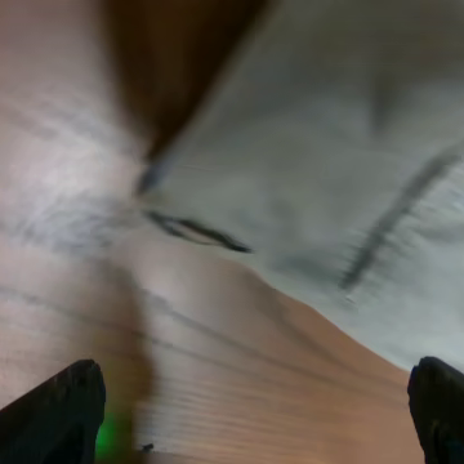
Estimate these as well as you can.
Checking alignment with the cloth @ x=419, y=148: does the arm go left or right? right
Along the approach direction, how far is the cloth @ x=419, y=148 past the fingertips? 11.4 centimetres
